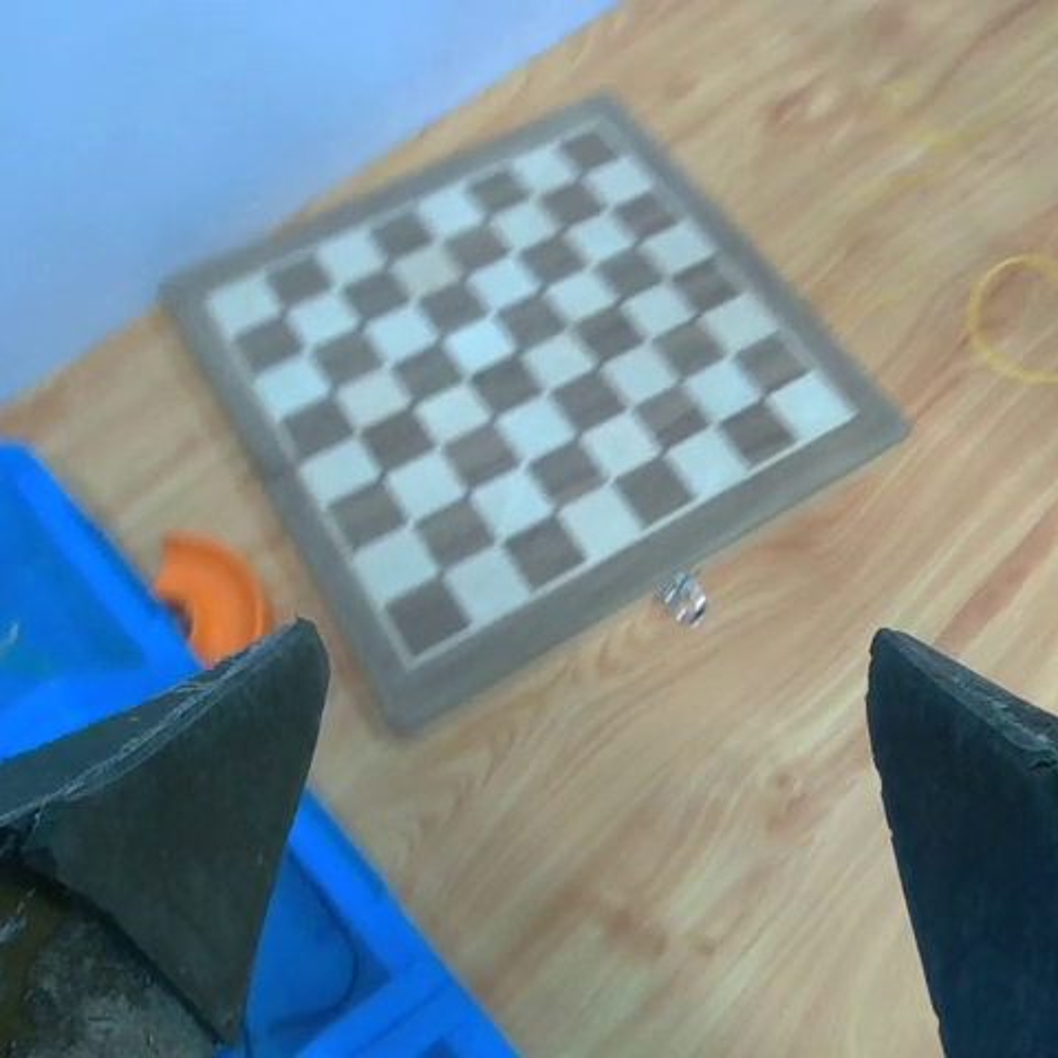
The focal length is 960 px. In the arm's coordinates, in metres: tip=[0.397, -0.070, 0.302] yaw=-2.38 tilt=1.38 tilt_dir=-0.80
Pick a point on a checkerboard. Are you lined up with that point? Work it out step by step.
Checkerboard: at (538, 391)
Spot straight below the gripper: (616, 894)
Gap right in the image ≈ -0.038 m
Gap up in the image ≈ 0.235 m
Image right, in the arm's axes = (cos(yaw), sin(yaw)) = (cos(-2.38), sin(-2.38)) = (-0.724, -0.690)
Image up, in the arm's axes = (-sin(yaw), cos(yaw)) = (0.690, -0.724)
Move = gap right × image right + gap up × image up = -0.038 × (-0.724, -0.690) + 0.235 × (0.690, -0.724) = (0.190, -0.144) m
Goal = tip + move = (0.397, -0.070) + (0.190, -0.144) = (0.587, -0.214) m
Distance to move = √(0.190² + (-0.144)²) = 0.238 m
Lined up (within 0.02 m)? 0.238 ≥ 0.02, so no
